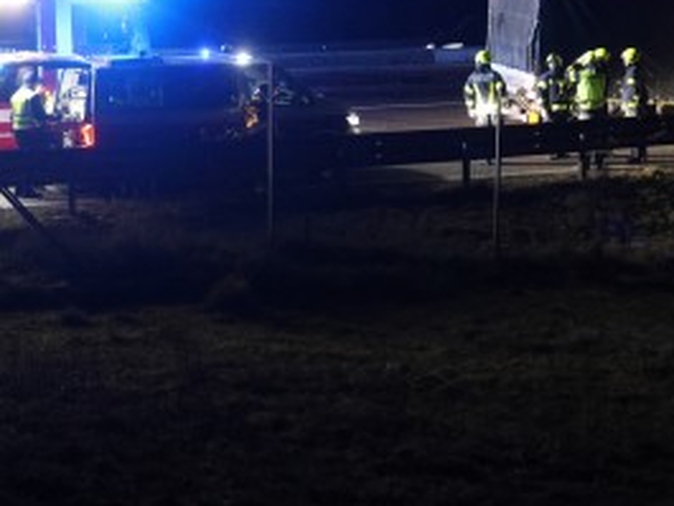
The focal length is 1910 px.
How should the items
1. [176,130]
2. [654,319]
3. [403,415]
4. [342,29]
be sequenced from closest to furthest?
[403,415] → [654,319] → [176,130] → [342,29]

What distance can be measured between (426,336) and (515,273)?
266 centimetres

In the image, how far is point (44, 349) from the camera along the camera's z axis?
1353 cm

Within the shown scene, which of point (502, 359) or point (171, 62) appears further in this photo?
point (171, 62)

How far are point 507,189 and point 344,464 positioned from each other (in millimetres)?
11802

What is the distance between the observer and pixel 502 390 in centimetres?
1227

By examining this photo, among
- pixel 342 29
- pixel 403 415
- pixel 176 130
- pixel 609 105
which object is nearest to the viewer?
pixel 403 415

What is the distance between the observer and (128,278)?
1628 cm

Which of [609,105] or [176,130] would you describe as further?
[609,105]

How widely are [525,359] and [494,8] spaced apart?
17601 mm

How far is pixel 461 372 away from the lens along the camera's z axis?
12.9m

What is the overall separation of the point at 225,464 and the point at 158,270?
626 centimetres

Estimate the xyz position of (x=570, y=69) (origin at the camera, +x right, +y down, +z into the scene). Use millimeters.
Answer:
(3184, -2489, 25807)

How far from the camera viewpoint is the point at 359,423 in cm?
1138

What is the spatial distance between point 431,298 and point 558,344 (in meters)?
2.15

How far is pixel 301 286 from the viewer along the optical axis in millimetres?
15815

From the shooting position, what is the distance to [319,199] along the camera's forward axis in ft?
70.0

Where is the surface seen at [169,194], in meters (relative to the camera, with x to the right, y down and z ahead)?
(-1.80, -0.63, 20.57)

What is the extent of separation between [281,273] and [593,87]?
10110 millimetres

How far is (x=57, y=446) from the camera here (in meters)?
10.7

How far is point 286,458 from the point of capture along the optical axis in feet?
34.6

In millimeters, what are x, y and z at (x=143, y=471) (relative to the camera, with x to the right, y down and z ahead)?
(-1019, 1153, 10225)

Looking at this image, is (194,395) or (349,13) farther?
(349,13)
